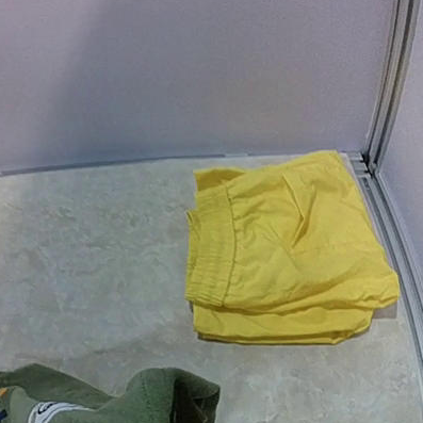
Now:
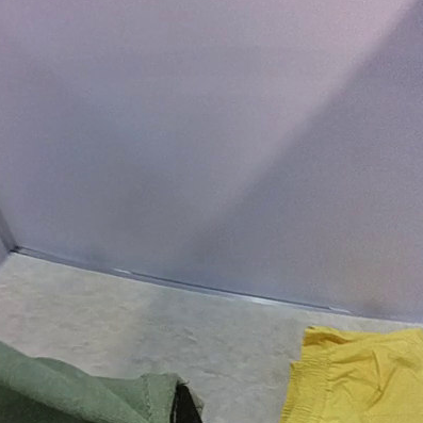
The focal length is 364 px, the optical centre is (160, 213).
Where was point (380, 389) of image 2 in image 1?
[303, 217]
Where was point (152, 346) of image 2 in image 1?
[28, 235]
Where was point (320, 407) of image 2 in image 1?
[231, 250]
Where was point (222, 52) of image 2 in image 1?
out of view
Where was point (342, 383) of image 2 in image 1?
[253, 219]
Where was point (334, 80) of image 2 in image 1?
out of view
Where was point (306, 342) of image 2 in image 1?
[200, 187]
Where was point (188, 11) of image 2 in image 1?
out of view
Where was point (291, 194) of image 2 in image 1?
[140, 18]
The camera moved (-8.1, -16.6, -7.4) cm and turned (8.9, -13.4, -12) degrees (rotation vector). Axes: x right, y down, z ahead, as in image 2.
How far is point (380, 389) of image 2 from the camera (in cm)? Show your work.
Match in image 1: (303, 217)
Lens distortion: too large to triangulate
Estimated depth ≈ 47.9 cm
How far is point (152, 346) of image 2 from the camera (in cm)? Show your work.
Match in image 1: (28, 235)
Lens distortion: too large to triangulate
Estimated depth ≈ 69.2 cm
